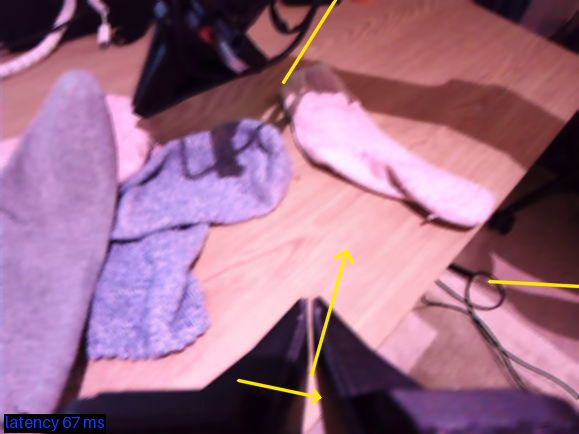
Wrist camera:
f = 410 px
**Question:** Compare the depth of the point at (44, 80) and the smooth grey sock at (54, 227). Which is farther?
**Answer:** The point at (44, 80).

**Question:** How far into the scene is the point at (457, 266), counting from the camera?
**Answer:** 131 cm.

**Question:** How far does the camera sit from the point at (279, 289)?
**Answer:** 30 cm.

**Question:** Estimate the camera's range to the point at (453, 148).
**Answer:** 43 cm.

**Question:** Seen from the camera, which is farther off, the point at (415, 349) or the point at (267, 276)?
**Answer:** The point at (415, 349).

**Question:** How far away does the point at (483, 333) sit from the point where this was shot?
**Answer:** 117 cm.

